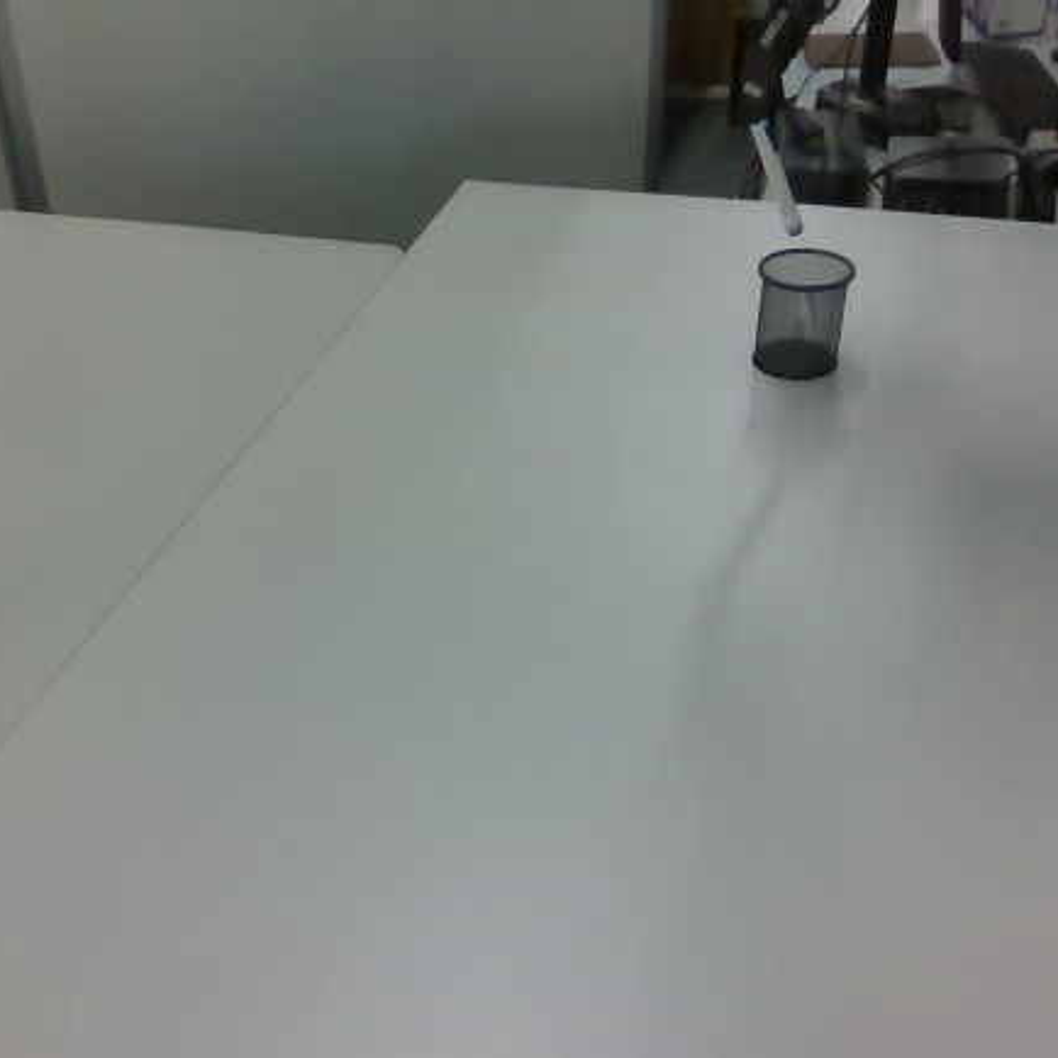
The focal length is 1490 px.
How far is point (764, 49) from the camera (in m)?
1.24
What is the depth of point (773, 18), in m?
1.24
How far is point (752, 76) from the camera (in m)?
1.28
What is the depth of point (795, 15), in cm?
123.2
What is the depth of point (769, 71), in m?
1.25
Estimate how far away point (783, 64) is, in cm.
127.8
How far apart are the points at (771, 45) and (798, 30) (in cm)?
3.7
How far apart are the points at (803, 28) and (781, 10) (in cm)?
3.1
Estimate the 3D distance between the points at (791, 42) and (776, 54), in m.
0.04
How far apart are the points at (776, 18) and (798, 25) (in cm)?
2.5
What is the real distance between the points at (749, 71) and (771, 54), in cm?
3.3
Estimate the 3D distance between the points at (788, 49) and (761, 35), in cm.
2.6
